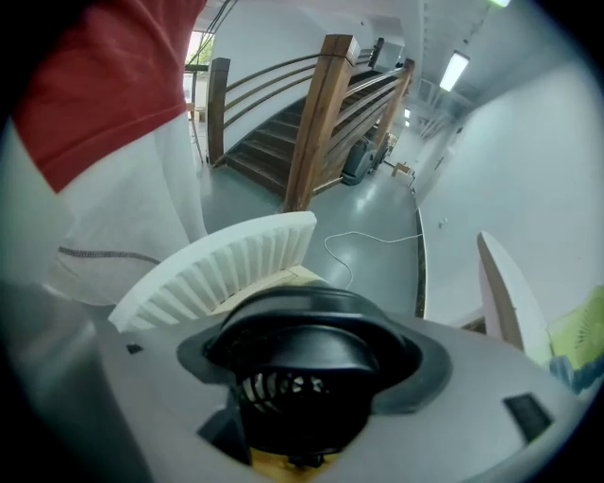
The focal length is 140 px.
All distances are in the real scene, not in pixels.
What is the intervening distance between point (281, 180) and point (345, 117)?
800 mm

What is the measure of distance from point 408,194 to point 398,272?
2492 millimetres

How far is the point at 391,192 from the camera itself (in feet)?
7.751

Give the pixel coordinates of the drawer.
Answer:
(222, 264)

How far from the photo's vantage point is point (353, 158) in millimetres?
1749

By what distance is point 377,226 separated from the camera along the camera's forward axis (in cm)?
149.9

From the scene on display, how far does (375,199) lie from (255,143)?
71.65 inches

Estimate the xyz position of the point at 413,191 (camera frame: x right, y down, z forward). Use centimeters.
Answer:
(277.9, -118.7, 302.7)

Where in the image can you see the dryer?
[298, 378]

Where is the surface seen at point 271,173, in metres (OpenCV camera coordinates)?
(-0.355, -0.678, 1.378)

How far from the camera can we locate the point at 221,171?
145.5 centimetres

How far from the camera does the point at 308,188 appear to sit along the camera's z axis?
1010 mm

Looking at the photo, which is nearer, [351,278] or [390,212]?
[351,278]

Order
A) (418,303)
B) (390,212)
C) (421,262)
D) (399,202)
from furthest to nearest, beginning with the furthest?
(399,202) → (390,212) → (421,262) → (418,303)

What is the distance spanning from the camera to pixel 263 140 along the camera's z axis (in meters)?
1.554

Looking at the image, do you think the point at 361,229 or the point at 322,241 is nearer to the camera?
the point at 322,241

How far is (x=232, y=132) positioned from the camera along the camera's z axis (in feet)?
4.650

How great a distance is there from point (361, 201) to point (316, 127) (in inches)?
50.64

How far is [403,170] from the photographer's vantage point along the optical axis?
390.3 centimetres
